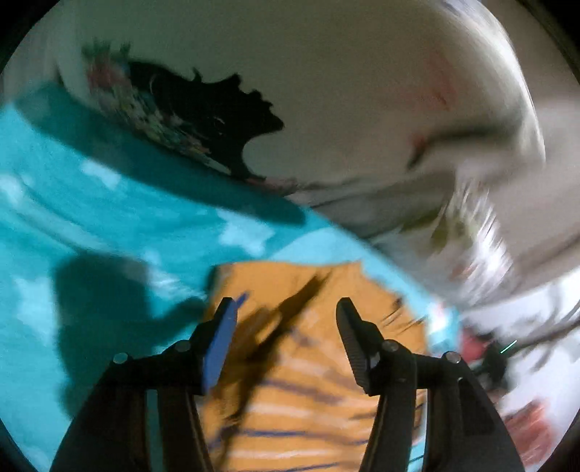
**Looking at this photo, what's the depth of the surface at (151, 361)? In cm, please. Answer in JSON.**
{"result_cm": 6.4}

**Estimate depth: the surface at (199, 160). In cm, please. Answer in JSON.**
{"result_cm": 17.0}

**Which is closer: the surface at (450, 180), the surface at (236, 419)? Answer in JSON.**
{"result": "surface at (236, 419)"}

**For this image, determine the depth of the surface at (239, 357). In cm, please. Answer in JSON.**
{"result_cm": 14.5}

**What's the range from the camera to the surface at (251, 381)? In cm, please. Answer in JSON.**
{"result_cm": 13.3}

**Estimate how far from the lens the surface at (351, 271) is. In cm, please. Answer in JSON.**
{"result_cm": 25.4}

